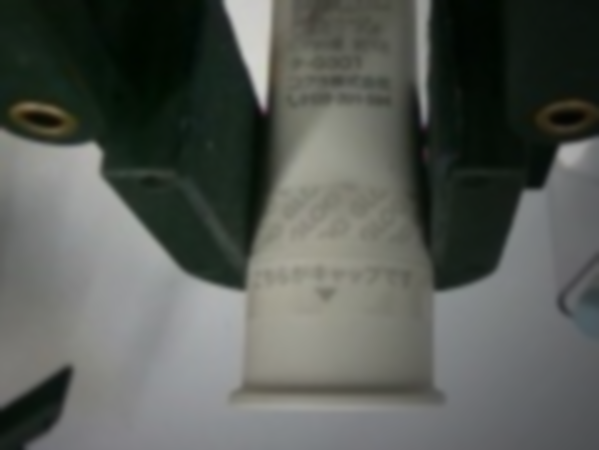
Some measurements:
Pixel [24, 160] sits 33.7 cm from the camera.
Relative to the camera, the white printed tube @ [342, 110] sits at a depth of 9.7 cm.
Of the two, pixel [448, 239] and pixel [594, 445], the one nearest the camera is pixel [448, 239].
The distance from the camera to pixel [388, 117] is 9.7 cm.
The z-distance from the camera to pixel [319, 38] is 9.9 cm.
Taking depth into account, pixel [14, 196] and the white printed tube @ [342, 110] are 28.9 cm apart.
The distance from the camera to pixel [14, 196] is 35.2 cm.
